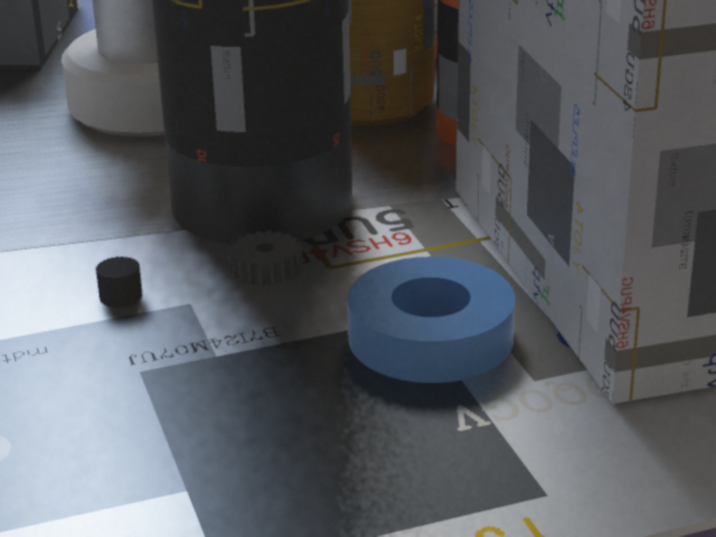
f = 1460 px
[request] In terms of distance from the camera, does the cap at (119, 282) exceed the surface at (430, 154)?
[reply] No.
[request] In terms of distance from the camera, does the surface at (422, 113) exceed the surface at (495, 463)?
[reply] Yes.
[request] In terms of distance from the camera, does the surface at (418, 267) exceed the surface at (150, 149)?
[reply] No.
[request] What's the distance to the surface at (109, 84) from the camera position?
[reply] Approximately 0.764 m.
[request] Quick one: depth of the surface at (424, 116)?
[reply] Approximately 0.794 m.
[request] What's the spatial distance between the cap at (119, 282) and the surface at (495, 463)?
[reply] Approximately 0.188 m.
